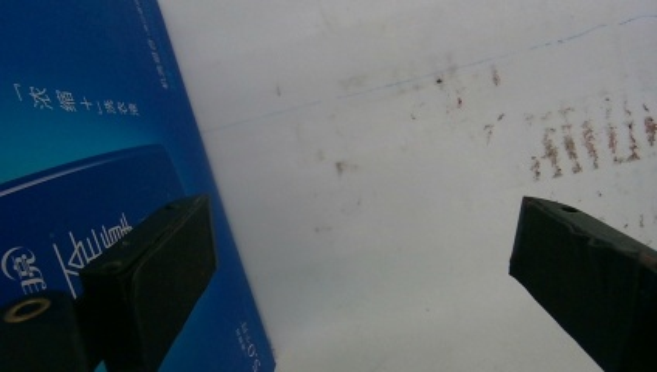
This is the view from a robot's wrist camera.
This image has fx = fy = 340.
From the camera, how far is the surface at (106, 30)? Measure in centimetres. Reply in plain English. That's 13.9 cm.
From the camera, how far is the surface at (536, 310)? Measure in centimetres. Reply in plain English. That's 21.8 cm.
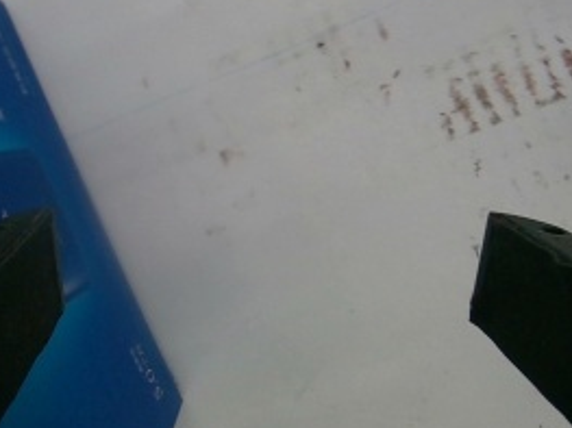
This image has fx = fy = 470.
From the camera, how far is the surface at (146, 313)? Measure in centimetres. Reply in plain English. That's 26.5 cm.
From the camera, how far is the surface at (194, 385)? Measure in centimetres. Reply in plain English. That's 27.4 cm.
